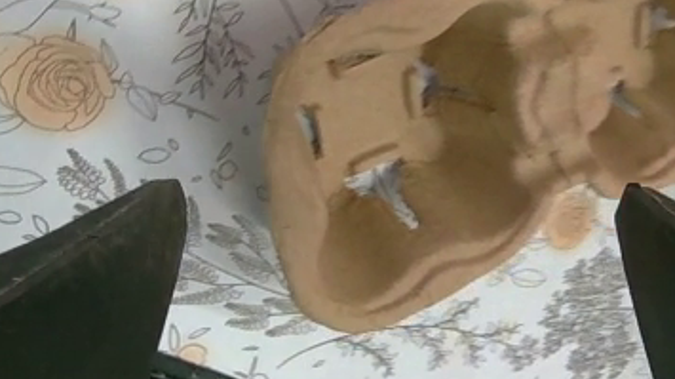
Q: Under 60 mm from my fingertips to the brown pulp cup carrier @ x=438, y=111?
[A] Yes [B] No
A: B
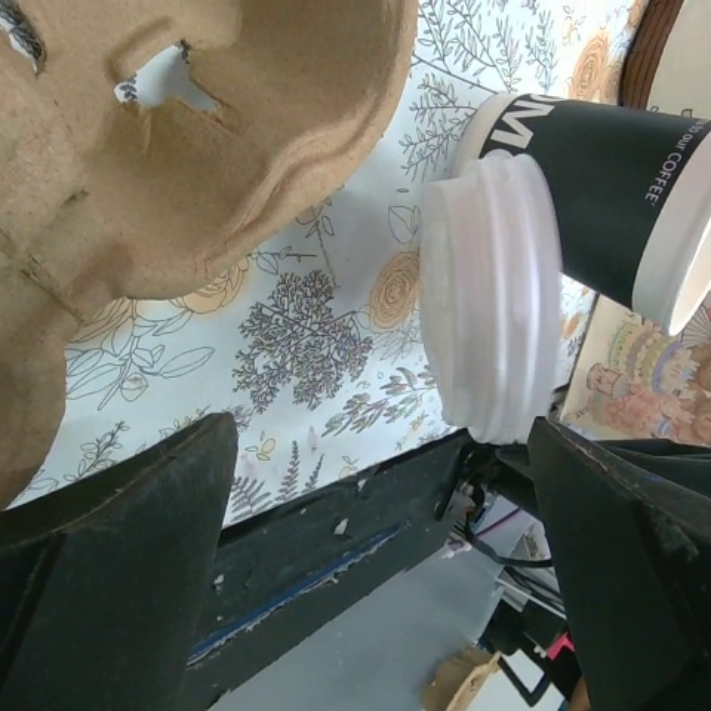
Q: Under 70 mm from my fingertips to the white lid @ x=491, y=255?
[A] Yes [B] No
A: A
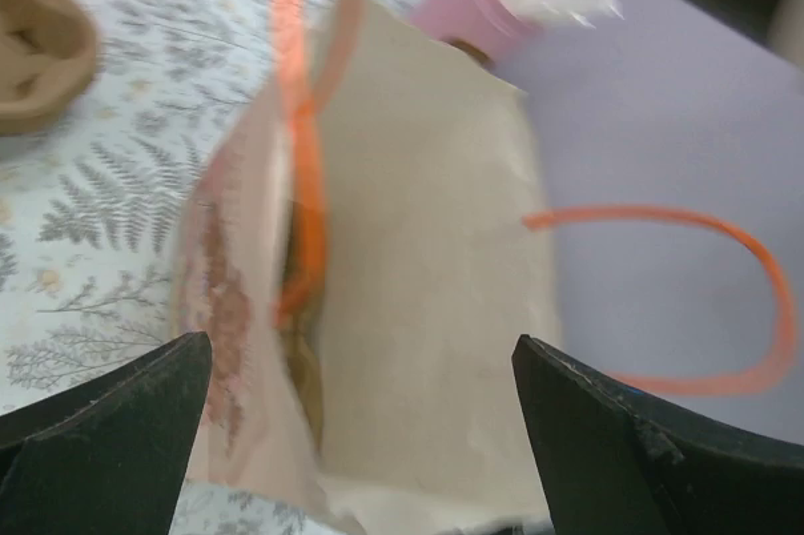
Q: Under 280 mm from my fingertips to the brown cardboard carrier @ x=24, y=41?
[A] Yes [B] No
A: B
